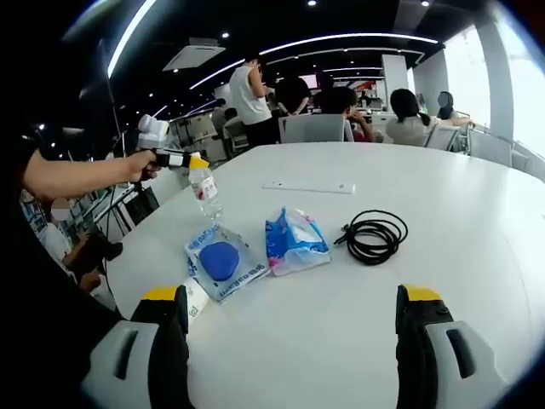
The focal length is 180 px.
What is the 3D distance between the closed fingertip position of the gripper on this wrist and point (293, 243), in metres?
0.162

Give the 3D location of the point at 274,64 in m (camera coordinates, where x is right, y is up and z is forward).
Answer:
(-0.352, 4.330, 4.146)

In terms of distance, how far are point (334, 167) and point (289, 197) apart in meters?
0.257

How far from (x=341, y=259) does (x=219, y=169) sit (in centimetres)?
85.2

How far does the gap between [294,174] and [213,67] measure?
16.810ft

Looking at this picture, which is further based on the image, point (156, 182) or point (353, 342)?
point (156, 182)

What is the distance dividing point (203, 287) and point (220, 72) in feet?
18.266

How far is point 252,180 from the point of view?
0.698 metres

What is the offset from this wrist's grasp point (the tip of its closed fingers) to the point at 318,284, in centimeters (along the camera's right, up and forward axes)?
(4.0, -6.9, 14.4)

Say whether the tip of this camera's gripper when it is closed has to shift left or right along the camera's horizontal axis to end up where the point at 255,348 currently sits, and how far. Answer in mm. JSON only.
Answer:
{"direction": "left", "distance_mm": 53}

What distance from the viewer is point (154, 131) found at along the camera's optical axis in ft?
0.953

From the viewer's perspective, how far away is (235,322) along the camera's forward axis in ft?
0.749

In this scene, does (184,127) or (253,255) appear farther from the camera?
(184,127)

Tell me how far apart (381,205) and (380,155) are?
1.482 feet

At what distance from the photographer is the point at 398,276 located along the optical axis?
243 millimetres

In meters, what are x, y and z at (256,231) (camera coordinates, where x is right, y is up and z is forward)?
(-0.069, -0.055, 0.417)

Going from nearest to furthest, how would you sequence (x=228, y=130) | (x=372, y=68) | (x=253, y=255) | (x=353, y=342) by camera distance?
(x=353, y=342)
(x=253, y=255)
(x=228, y=130)
(x=372, y=68)

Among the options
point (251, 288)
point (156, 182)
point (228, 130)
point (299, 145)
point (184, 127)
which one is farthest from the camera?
point (184, 127)

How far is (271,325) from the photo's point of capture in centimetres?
22.1

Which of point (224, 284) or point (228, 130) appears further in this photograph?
point (228, 130)

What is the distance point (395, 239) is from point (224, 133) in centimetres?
333.2

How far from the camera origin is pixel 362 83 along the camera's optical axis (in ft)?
13.738

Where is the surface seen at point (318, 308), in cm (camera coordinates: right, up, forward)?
(4.7, -14.9, 23.4)

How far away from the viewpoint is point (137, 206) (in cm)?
151.3

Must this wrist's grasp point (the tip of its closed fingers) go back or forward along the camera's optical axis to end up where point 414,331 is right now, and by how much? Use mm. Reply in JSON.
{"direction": "back", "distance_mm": 80}

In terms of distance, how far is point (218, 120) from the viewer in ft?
10.240

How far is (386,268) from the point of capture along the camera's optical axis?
0.866 feet
